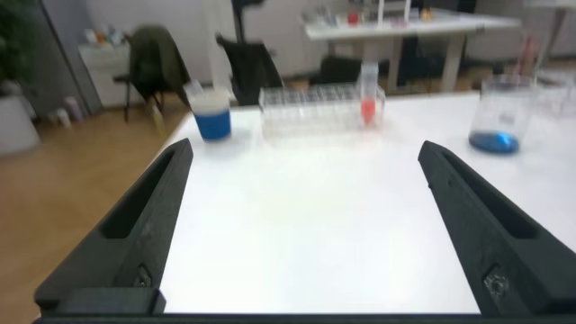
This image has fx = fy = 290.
Work out how far the spot at [310, 166] is from the camera's viewpoint. No need to be exact.
The z-distance from the camera to the spot at [310, 166] is 0.5 meters.
Determine whether the spot at [44, 157] is positioned at a distance of less than 3 meters from the camera.
Yep
How far into the scene is the spot at [121, 104], counting from the camera? No need to be exact.
The depth of the spot at [121, 104] is 3.0 meters.
Please give distance of the spot at [409, 91] from the spot at [212, 99]. No need to be exact.
A string stretched from the spot at [409, 91] to the spot at [212, 99] would measure 2.7 meters.
Is the spot at [282, 54] at less than 8 meters from the camera?
Yep
distance from the spot at [121, 104] to the spot at [282, 54]? No need to be exact.
The distance from the spot at [121, 104] to the spot at [282, 54] is 1.8 meters.
What is the distance between the camera and the spot at [277, 47]? No need to be exact.
From the lens, the spot at [277, 47] is about 3.3 meters away.
